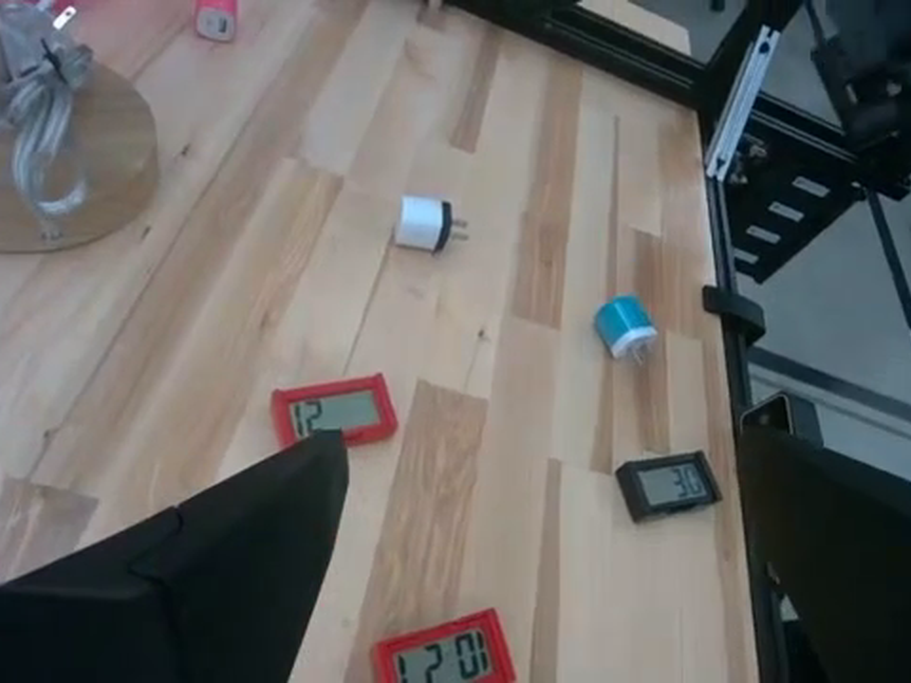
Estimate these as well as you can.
### If I drew a straight line from the red clock @ (346,406) to the white plug @ (426,228), how long would it be in inches? No need to be exact.
Roughly 6 in in a straight line.

### what is distance of the white plug @ (426,228) to the camera
(Unit: inches) No need to be exact.
17 in from the camera.

